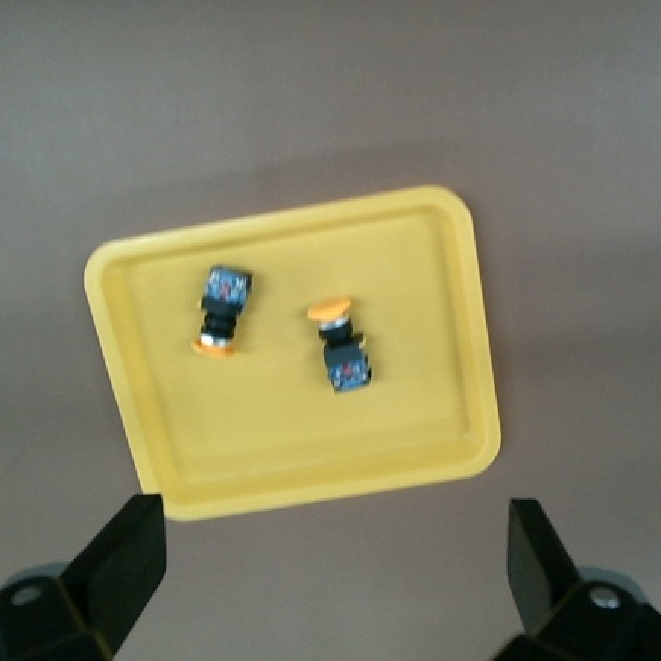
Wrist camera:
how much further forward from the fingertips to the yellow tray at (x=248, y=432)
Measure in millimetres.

385

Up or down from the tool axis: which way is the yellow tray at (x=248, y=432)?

down

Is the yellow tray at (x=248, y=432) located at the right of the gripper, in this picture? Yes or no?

no

